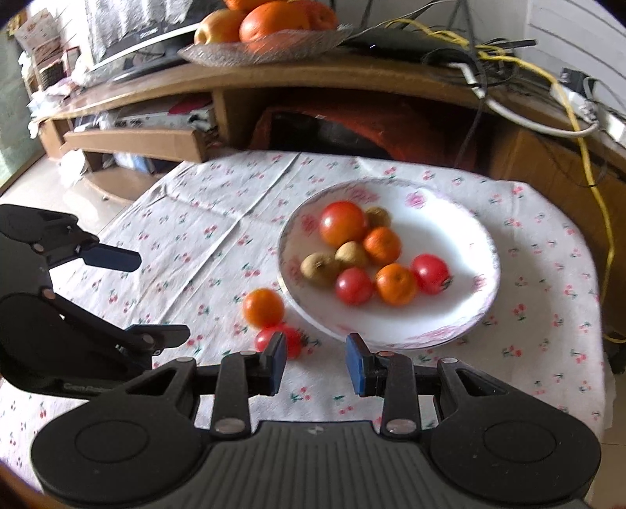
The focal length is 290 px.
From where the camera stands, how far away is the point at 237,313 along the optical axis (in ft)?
0.773

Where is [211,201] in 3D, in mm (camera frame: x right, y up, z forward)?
(-127, 86, 333)

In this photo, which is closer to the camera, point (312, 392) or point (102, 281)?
point (312, 392)

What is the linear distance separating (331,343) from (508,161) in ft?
0.991

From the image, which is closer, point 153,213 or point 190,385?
point 190,385

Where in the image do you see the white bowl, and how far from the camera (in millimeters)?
(485, 243), 220 millimeters

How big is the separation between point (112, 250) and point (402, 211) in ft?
0.858

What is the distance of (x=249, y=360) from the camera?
97mm

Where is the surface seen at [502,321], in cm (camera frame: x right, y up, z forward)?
(15.9, -4.1, 20.7)

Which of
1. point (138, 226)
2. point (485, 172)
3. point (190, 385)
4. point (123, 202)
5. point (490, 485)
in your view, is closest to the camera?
point (490, 485)

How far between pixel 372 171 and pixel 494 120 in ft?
0.864

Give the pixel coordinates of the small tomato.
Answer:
(293, 344)

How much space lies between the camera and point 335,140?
0.426 metres

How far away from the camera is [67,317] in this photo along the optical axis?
0.100 m

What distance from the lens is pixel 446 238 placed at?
0.255 m

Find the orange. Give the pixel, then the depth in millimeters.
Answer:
(263, 307), 206 millimeters

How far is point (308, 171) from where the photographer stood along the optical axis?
357 mm

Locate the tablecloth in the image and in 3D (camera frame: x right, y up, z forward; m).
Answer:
(188, 219), at (-0.148, 0.061, 0.313)

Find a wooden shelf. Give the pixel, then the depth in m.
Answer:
(352,74), 0.264 m

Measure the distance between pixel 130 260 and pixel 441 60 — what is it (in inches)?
16.99

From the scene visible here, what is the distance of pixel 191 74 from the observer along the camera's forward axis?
1.088ft

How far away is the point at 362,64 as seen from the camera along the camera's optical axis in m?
0.273
